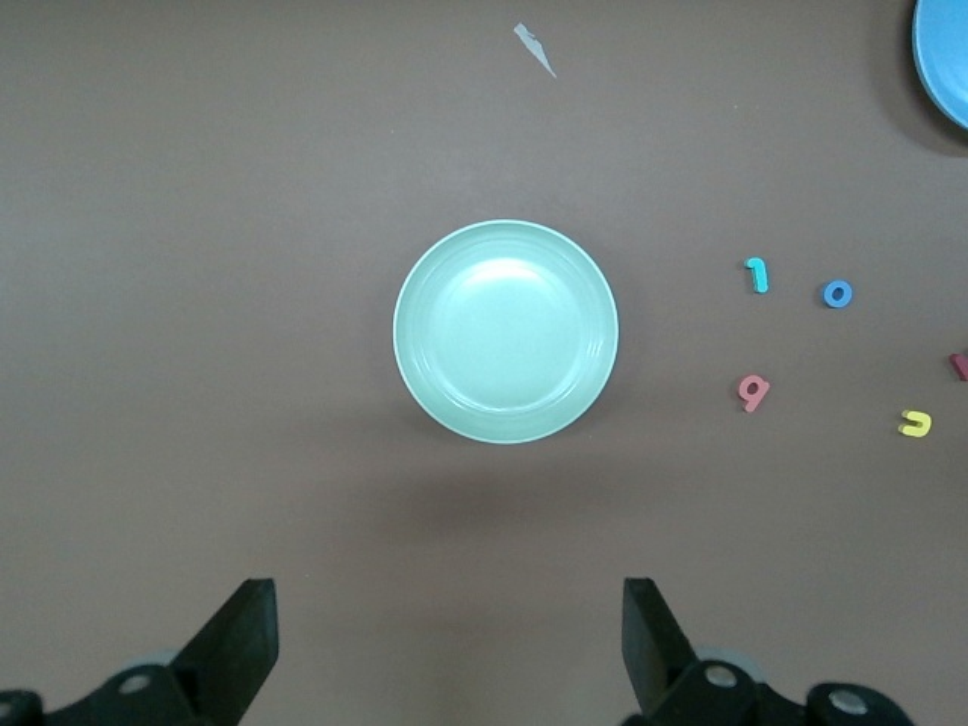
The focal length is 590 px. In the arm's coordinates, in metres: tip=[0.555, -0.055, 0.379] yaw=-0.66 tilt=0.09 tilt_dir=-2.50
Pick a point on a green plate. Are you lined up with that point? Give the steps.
Green plate: pixel (505, 318)
Where the gripper would land: (487, 365)
Offset right in the picture ≈ 0.018 m
Offset up in the picture ≈ 0.043 m
Picture right, in the arm's axes = (cos(yaw), sin(yaw)) = (cos(-0.66), sin(-0.66)) = (0.790, -0.613)
Picture up, in the arm's axes = (-sin(yaw), cos(yaw)) = (0.613, 0.790)
Move = offset right × picture right + offset up × picture up = 0.018 × (0.790, -0.613) + 0.043 × (0.613, 0.790) = (0.041, 0.023) m
Target = tip + move = (0.555, -0.055) + (0.041, 0.023) = (0.596, -0.032) m
Distance to move = √(0.041² + 0.023²) = 0.047 m
Lined up (within 0.02 m)? 0.047 ≥ 0.02, so no
